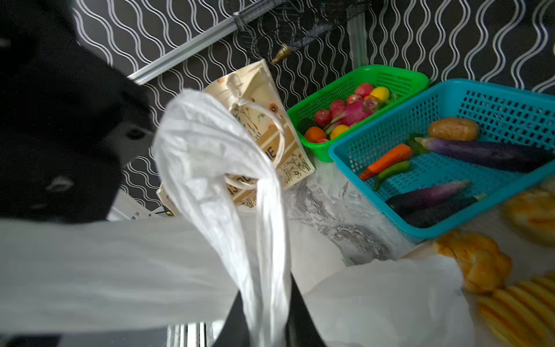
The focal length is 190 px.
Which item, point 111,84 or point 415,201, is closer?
point 111,84

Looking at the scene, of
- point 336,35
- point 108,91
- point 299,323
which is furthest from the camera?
point 336,35

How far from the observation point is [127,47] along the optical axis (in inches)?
19.60

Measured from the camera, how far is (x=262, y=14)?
21.77 inches

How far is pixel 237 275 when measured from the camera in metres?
0.08

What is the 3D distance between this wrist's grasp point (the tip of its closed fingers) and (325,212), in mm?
410

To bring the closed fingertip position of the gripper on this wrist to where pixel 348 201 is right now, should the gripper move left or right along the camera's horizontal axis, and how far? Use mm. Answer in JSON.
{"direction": "right", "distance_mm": 198}

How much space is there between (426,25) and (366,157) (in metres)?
0.33

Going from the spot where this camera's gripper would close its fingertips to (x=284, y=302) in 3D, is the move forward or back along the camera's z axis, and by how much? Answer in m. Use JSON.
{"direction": "back", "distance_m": 0.024}

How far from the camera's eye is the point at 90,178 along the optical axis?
8.4 cm

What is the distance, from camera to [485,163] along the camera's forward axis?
38.5 cm

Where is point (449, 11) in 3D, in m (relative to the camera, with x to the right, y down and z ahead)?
(0.397, -0.320, 0.423)

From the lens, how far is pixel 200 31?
1.727ft

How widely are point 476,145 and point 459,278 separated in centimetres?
26.8

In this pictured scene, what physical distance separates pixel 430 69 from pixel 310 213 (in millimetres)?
477

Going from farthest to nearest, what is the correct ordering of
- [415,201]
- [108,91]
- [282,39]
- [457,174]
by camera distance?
[282,39]
[457,174]
[415,201]
[108,91]

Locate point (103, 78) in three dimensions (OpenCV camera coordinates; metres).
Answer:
(-0.068, -0.035, 0.081)

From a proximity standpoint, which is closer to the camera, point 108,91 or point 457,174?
point 108,91

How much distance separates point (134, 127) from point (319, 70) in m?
0.73

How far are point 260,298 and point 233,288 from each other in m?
0.08

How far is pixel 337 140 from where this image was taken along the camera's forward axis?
48.8 cm

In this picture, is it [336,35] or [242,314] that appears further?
[336,35]

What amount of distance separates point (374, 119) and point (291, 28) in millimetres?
369

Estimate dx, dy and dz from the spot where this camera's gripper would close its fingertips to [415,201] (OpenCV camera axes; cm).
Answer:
(28.4, 0.8, 27.6)

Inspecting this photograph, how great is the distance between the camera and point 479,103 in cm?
42.3

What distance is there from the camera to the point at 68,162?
0.08m

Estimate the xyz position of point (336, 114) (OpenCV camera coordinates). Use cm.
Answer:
(22.5, -16.4, 63.2)
